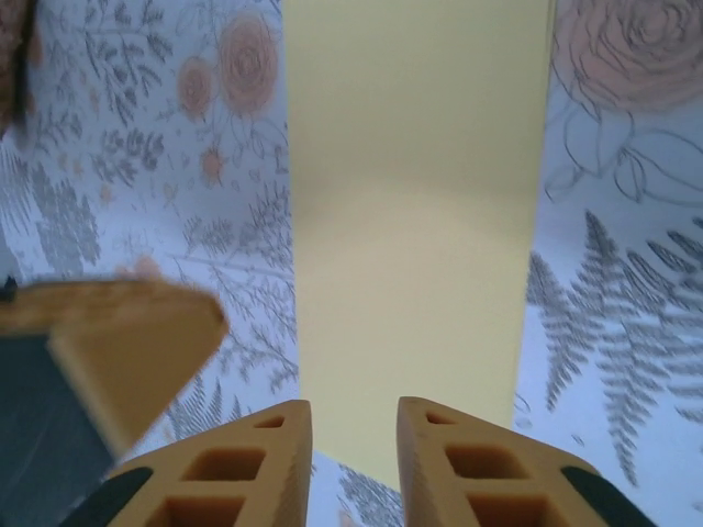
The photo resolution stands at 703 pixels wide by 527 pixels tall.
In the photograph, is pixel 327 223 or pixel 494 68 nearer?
pixel 494 68

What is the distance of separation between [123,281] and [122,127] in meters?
0.16

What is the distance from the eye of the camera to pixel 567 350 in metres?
0.13

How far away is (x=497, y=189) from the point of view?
129mm

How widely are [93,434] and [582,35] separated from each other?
15.5 cm

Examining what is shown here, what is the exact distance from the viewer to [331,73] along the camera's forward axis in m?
0.16

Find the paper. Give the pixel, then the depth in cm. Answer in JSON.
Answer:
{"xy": [412, 199], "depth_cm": 14.8}

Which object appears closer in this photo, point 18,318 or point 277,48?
point 18,318

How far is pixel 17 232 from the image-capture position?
0.48 meters

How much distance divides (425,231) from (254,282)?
10.3 centimetres

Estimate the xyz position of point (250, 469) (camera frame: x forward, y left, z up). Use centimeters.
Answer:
(7.3, 1.7, -3.5)

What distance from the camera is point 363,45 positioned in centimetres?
14.7

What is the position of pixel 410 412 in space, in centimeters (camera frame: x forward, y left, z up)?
(8.3, -1.1, -2.9)

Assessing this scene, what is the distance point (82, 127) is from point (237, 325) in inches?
7.84

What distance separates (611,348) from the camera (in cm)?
11.8

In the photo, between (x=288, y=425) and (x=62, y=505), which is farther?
(x=62, y=505)

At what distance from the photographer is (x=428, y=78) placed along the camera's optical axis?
135 mm

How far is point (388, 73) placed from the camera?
143 millimetres
